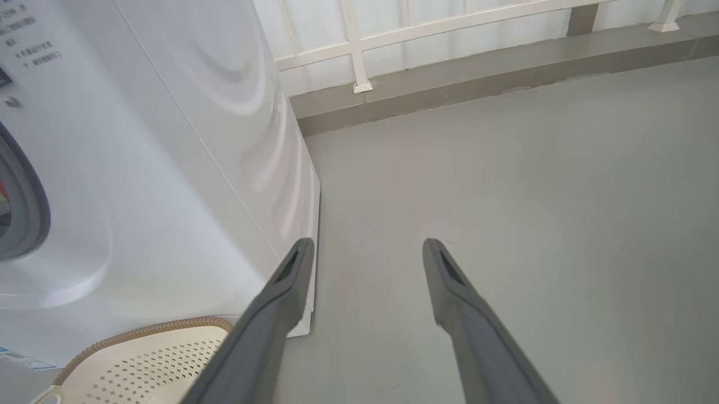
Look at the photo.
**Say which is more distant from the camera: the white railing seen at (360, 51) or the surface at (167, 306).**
the white railing seen at (360, 51)

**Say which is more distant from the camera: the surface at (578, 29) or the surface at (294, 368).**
the surface at (578, 29)

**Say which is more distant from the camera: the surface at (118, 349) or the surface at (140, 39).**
the surface at (118, 349)

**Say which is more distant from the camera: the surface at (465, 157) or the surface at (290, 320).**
the surface at (465, 157)

